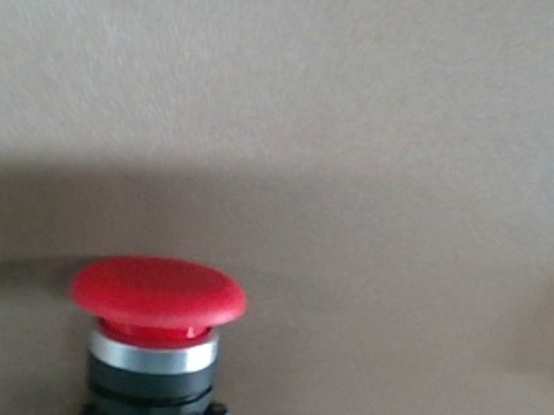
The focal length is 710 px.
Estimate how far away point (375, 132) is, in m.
0.181
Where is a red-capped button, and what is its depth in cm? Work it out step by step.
Location: (150, 300)
Edges: (75, 301), (245, 301)
Span in the image = 245 − 75 = 170 px
Real span ≈ 3.8 cm
Distance from the camera = focal length × real span / span in the image = 710 × 3.8 / 170 = 15.9 cm
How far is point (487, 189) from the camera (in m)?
0.189
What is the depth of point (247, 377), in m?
0.188
